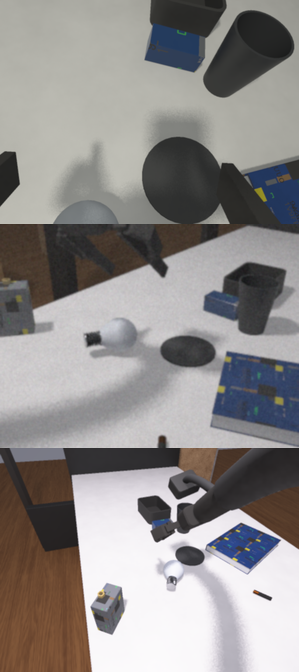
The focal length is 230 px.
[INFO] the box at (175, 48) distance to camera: 11.4 inches.
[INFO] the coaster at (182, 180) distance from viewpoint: 9.8 inches.
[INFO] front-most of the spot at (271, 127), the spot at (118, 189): The spot at (118, 189).
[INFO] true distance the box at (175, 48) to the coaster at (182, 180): 6.3 inches.
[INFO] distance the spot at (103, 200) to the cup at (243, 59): 8.0 inches.
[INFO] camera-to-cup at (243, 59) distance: 9.5 inches.
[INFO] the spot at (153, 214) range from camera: 9.1 inches.
